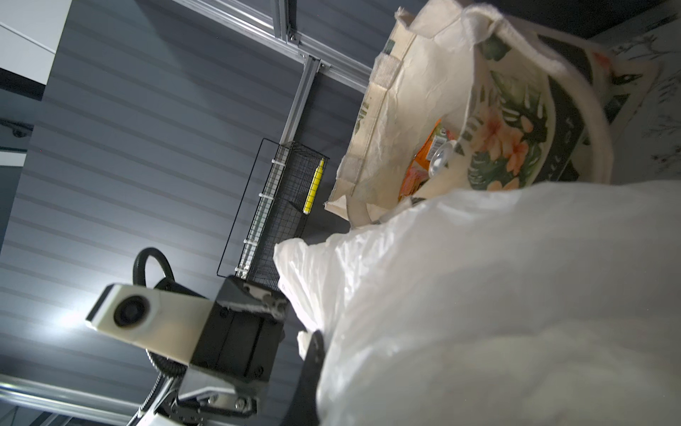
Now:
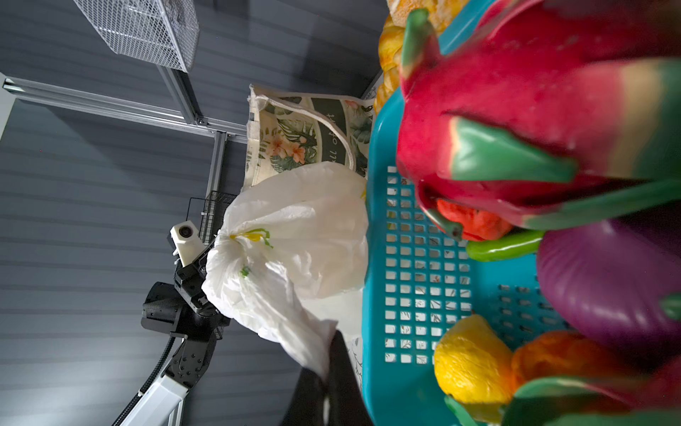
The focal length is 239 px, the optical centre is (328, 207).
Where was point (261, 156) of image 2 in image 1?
[460, 147]
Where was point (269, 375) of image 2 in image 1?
hidden
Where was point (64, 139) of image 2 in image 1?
[134, 27]
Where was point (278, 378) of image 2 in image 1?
hidden
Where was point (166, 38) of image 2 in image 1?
out of view
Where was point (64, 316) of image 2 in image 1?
[121, 233]
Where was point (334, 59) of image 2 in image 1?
out of view
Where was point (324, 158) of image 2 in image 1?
[543, 168]
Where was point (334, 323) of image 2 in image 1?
moved
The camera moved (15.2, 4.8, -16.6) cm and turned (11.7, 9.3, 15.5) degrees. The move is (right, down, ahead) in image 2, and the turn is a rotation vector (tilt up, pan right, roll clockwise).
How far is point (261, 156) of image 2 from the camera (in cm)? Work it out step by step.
Same point in image 1: (460, 147)
Lens distortion: small
Without the rotation = (460, 147) rotated by (-11.7, -9.3, -15.5) degrees = (397, 174)
Parallax in x = 397 - 261 = 136 px
Pixels from centre = 397 - 328 = 69 px
Depth = (focal length * move right - pixels from centre * move ahead) / parallax = (239 * 15.2 - 69 * (-16.6)) / 136 = (3632.8 - (-1145.4)) / 136 = 4778.2 / 136 = 35.1 cm
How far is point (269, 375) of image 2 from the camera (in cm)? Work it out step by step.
Same point in image 1: hidden, so can't triangulate
Estimated depth ~ 78.3 cm
